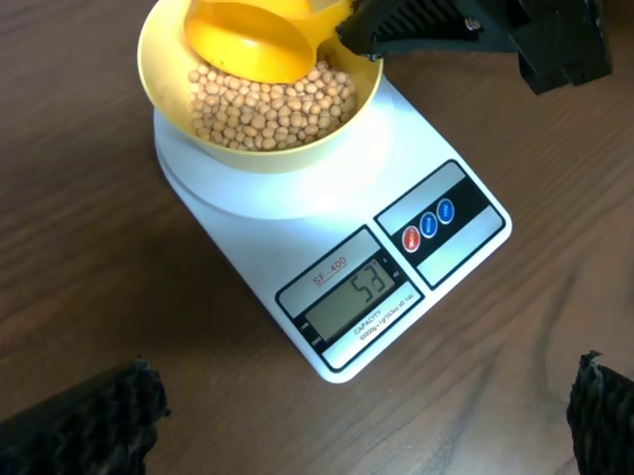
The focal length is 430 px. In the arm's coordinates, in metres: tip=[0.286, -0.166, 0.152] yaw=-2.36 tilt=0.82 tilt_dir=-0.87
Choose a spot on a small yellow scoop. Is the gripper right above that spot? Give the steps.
Small yellow scoop: pixel (256, 37)
Where the gripper would land: (342, 395)
Error right in the picture: about -0.052 m
Error up in the picture: about 0.167 m
Picture right, in the arm's axes = (cos(yaw), sin(yaw)) = (cos(-2.36), sin(-2.36)) = (-0.710, -0.704)
Picture up, in the arm's axes = (-sin(yaw), cos(yaw)) = (0.704, -0.710)
Move = error right * picture right + error up * picture up = -0.052 * (-0.710, -0.704) + 0.167 * (0.704, -0.710) = (0.154, -0.082) m
Goal = tip + move = (0.286, -0.166) + (0.154, -0.082) = (0.440, -0.248) m
Distance to move = sqrt(0.154^2 + (-0.082)^2) = 0.174 m
Lined up (within 0.02 m)? 0.174 >= 0.02, so no
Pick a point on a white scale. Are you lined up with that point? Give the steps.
White scale: pixel (354, 235)
Where the gripper would land: (342, 395)
Error right in the picture: about 0.003 m
Error up in the picture: about 0.088 m
Picture right, in the arm's axes = (cos(yaw), sin(yaw)) = (cos(-2.36), sin(-2.36)) = (-0.710, -0.704)
Picture up, in the arm's axes = (-sin(yaw), cos(yaw)) = (0.704, -0.710)
Move = error right * picture right + error up * picture up = 0.003 * (-0.710, -0.704) + 0.088 * (0.704, -0.710) = (0.060, -0.065) m
Goal = tip + move = (0.286, -0.166) + (0.060, -0.065) = (0.346, -0.231) m
Distance to move = sqrt(0.060^2 + (-0.065)^2) = 0.088 m
Lined up (within 0.02 m)? 0.088 >= 0.02, so no
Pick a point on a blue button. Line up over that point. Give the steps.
Blue button: pixel (427, 219)
Where the gripper would land: (342, 395)
Error right in the picture: about 0.048 m
Error up in the picture: about 0.102 m
Picture right, in the arm's axes = (cos(yaw), sin(yaw)) = (cos(-2.36), sin(-2.36)) = (-0.710, -0.704)
Picture up, in the arm's axes = (-sin(yaw), cos(yaw)) = (0.704, -0.710)
Move = error right * picture right + error up * picture up = 0.048 * (-0.710, -0.704) + 0.102 * (0.704, -0.710) = (0.038, -0.106) m
Goal = tip + move = (0.286, -0.166) + (0.038, -0.106) = (0.324, -0.272) m
Distance to move = sqrt(0.038^2 + (-0.106)^2) = 0.113 m
Already lined up (within 0.02 m)? 0.113 >= 0.02, so no
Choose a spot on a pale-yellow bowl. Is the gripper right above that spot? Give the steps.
Pale-yellow bowl: pixel (169, 58)
Where the gripper would land: (342, 395)
Error right in the picture: about -0.100 m
Error up in the picture: about 0.165 m
Picture right, in the arm's axes = (cos(yaw), sin(yaw)) = (cos(-2.36), sin(-2.36)) = (-0.710, -0.704)
Picture up, in the arm's axes = (-sin(yaw), cos(yaw)) = (0.704, -0.710)
Move = error right * picture right + error up * picture up = -0.100 * (-0.710, -0.704) + 0.165 * (0.704, -0.710) = (0.187, -0.047) m
Goal = tip + move = (0.286, -0.166) + (0.187, -0.047) = (0.473, -0.213) m
Distance to move = sqrt(0.187^2 + (-0.047)^2) = 0.193 m
Lined up (within 0.02 m)? 0.193 >= 0.02, so no
